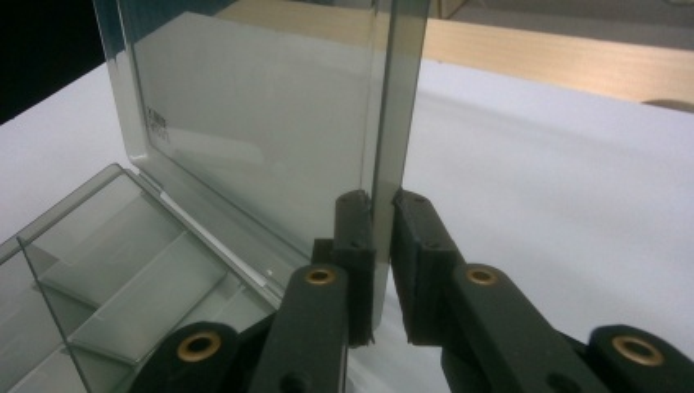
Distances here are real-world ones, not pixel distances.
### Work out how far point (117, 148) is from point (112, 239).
about 15.5 centimetres

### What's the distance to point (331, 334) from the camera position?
about 5.5 centimetres

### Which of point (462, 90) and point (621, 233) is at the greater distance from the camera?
point (462, 90)

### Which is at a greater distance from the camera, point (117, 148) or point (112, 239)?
point (117, 148)

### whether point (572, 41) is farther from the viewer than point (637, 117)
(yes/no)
yes

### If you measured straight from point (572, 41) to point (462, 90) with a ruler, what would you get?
about 12.7 centimetres

